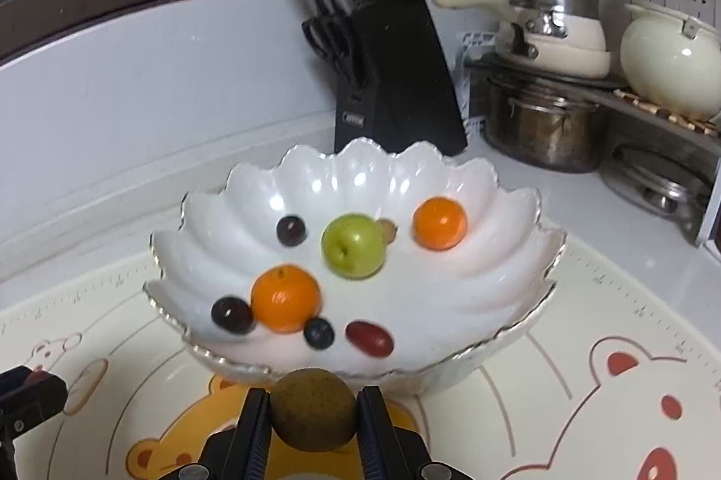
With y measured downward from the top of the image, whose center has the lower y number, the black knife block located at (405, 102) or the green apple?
The black knife block

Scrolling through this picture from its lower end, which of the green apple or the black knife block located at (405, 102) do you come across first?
The green apple

